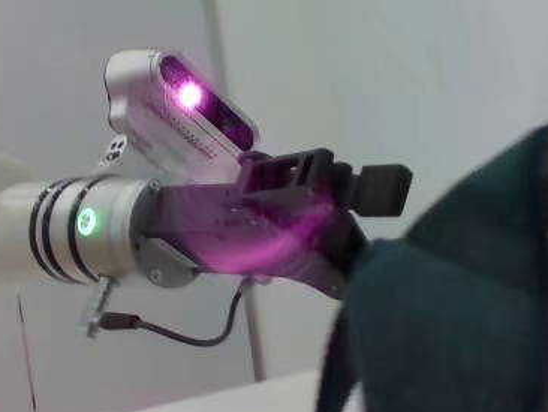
Which is nearer to the camera, would you say: the spot at column 62, row 23 or the spot at column 527, row 18?
The spot at column 527, row 18.
Which of these is closer to the viewer: the spot at column 14, row 369 or the spot at column 229, row 394?
The spot at column 229, row 394.
Camera distance of the spot at column 478, row 30?
78.9 cm.
Using depth, how far is the spot at column 478, row 30 from the spot at column 14, row 369?
99.2 cm.
depth of the spot at column 413, row 105
90.9 cm.
What is the direct line distance between the spot at column 229, row 394 and the spot at column 413, row 105?
33.8 cm.
Work out how far the spot at column 280, row 20 is from the camera's viewpoint.
117.9 cm.
